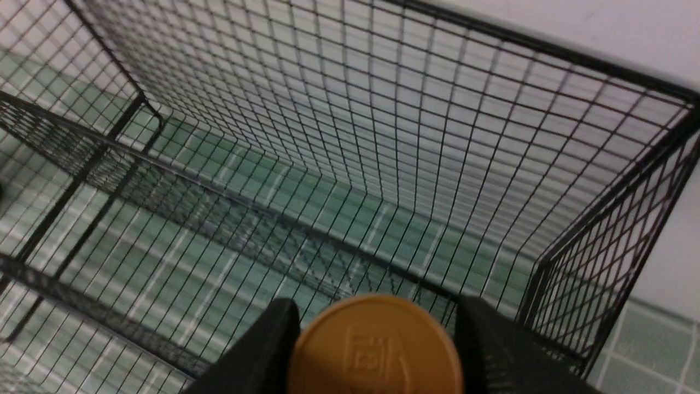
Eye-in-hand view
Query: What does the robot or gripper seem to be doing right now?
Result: It seems to be holding an item with a round top above or near a black wire mesh rack, perhaps to place it there or take it away.
Query: How far from the spot at pixel x=95, y=24 is the tan cap at pixel x=375, y=355? No need to be exact. Say it as you would aloud.
Result: forty-two centimetres
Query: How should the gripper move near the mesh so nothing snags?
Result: Slowly, keeping clear of the wire edges.
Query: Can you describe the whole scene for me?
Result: A black wire mesh rack or basket with open sections stands on a green surface marked with pale grid lines, against a plain light background. In the foreground, a round orange-brown top with a square emblem sits between dark gripper fingers at the bottom of the view.
Query: Tell me how far into the scene the tan cap at pixel x=375, y=355 sits, measured from the camera. No need to be exact. Say it as you would aloud.
Result: nine centimetres
